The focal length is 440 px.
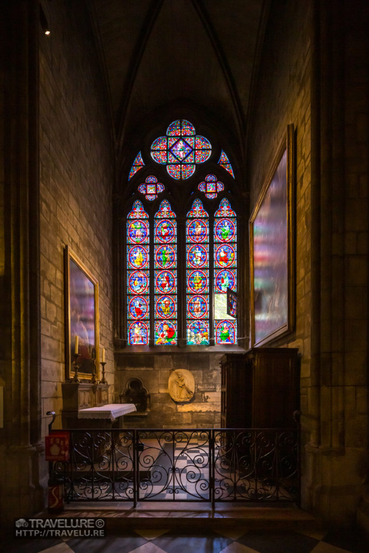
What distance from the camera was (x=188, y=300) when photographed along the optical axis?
39.1ft

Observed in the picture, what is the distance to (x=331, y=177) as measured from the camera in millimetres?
4777

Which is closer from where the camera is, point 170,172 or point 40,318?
point 40,318

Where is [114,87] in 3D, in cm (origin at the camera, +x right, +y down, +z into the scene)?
(-180, -484, 1116)

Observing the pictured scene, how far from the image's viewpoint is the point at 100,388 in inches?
309

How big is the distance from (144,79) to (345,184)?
835 cm

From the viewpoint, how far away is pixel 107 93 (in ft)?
35.4

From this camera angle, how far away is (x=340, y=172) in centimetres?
477

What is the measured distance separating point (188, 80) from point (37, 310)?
30.0 feet

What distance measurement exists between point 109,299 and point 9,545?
24.2 feet

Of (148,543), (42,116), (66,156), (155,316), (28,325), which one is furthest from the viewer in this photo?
(155,316)

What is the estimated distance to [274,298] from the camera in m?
6.96

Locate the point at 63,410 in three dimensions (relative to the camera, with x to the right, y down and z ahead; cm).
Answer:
(-171, 189, 617)

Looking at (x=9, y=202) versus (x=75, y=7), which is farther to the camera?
(x=75, y=7)

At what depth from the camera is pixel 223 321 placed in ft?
38.7

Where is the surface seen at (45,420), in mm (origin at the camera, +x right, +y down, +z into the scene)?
(-1691, 1747, 5293)

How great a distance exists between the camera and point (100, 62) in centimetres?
984

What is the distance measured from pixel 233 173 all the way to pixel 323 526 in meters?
9.72

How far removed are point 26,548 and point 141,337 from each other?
7.91 meters

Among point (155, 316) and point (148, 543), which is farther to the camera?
point (155, 316)

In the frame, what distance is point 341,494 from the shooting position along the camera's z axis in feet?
14.5

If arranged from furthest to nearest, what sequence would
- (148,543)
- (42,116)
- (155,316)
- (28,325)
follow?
1. (155,316)
2. (42,116)
3. (28,325)
4. (148,543)

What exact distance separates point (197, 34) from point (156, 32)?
991 mm
